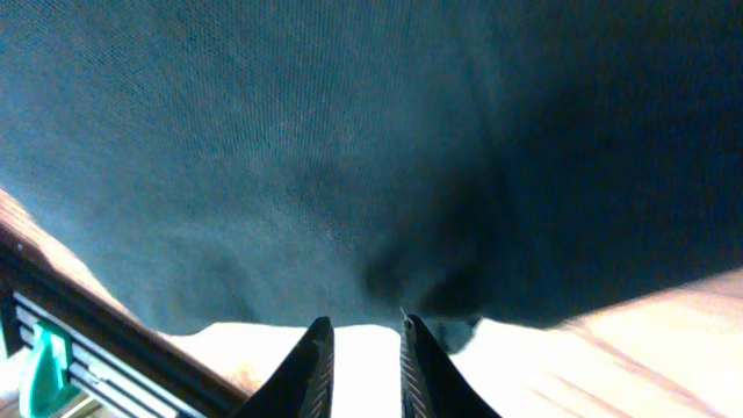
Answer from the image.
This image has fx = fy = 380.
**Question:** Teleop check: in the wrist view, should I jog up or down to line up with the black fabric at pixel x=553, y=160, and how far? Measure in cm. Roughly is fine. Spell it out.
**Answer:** Up four centimetres.

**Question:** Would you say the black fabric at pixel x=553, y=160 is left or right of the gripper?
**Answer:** Right.

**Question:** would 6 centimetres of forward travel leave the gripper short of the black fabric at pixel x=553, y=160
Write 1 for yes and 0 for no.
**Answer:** 0

